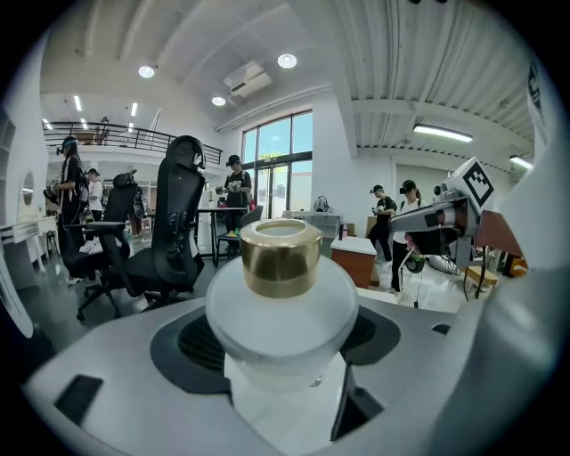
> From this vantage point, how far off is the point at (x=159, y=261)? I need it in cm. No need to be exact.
Close to 47 cm.
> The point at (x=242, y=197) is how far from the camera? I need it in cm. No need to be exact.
Approximately 204 cm.
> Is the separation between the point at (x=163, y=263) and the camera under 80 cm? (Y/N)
Y
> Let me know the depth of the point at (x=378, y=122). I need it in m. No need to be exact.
Its depth is about 1.77 m.
